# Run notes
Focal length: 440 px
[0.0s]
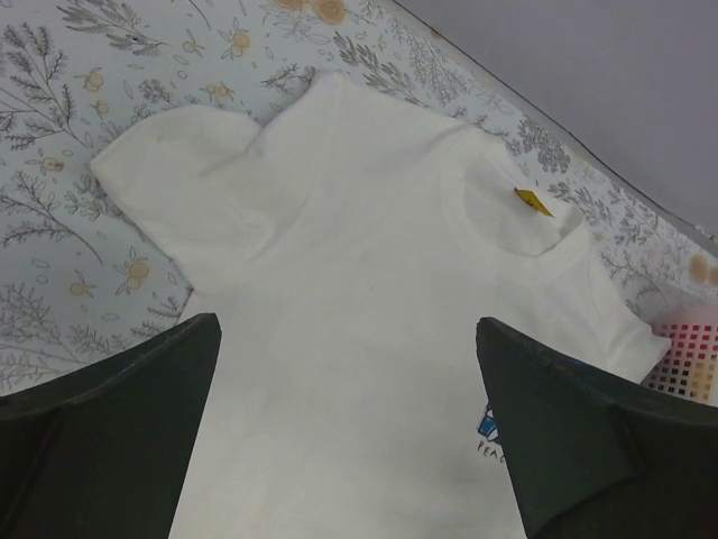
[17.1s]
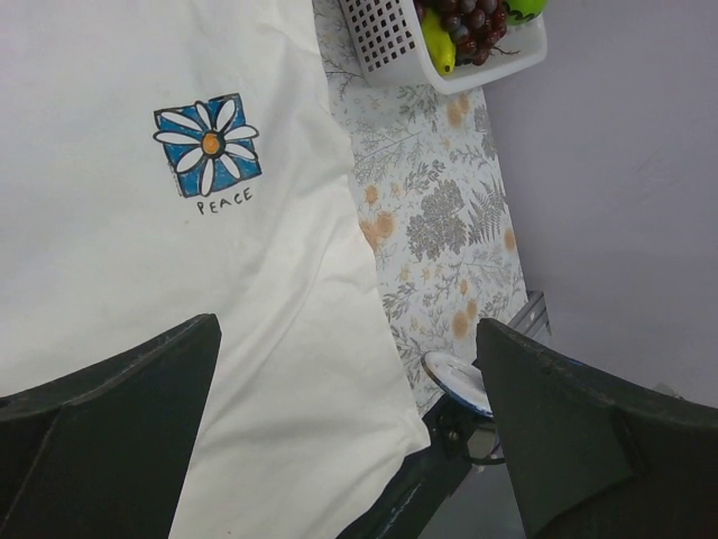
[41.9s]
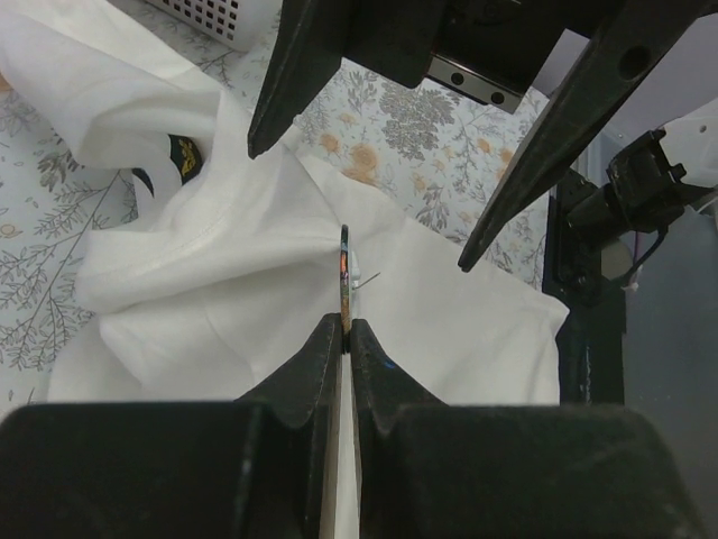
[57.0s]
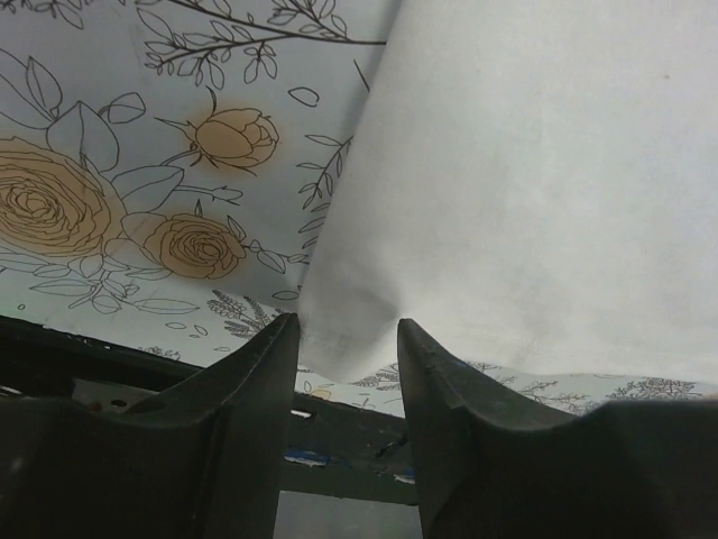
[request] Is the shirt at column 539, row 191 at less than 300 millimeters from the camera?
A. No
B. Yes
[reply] B
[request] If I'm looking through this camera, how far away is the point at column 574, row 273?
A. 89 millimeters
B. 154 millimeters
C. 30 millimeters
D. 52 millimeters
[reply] B
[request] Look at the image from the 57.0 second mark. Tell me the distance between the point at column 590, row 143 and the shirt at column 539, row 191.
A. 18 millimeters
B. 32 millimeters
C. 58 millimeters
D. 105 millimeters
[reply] A
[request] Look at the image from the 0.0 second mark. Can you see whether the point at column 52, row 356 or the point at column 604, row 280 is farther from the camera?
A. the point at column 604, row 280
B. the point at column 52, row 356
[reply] A
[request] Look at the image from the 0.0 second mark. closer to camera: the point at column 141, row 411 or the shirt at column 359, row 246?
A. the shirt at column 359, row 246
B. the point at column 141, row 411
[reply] B
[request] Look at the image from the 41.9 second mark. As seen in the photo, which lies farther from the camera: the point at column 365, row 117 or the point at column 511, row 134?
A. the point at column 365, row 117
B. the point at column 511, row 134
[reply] B
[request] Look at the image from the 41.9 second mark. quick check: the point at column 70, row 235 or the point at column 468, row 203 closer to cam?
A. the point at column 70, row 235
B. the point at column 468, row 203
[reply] A
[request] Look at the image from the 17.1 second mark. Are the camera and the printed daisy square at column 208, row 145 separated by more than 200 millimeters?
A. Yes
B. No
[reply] A
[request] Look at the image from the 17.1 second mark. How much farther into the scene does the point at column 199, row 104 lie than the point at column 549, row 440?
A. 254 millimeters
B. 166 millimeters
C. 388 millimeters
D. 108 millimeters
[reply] A
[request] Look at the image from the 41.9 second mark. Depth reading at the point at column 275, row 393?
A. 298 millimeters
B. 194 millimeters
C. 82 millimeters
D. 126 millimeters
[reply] C
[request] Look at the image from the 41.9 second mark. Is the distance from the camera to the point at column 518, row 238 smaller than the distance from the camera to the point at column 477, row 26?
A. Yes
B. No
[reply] B
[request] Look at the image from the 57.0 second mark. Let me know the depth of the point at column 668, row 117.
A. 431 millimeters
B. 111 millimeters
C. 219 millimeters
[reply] B
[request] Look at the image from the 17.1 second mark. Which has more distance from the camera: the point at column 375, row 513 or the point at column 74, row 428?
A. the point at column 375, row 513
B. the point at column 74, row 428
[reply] A
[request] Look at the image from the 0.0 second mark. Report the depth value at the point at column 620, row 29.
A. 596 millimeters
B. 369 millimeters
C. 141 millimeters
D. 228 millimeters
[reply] B
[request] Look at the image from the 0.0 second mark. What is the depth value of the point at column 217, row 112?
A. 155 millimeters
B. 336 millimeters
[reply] B
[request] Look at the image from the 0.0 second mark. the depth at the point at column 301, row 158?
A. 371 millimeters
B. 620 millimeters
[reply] A
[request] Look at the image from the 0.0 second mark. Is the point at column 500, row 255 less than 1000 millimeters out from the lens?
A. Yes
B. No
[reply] A
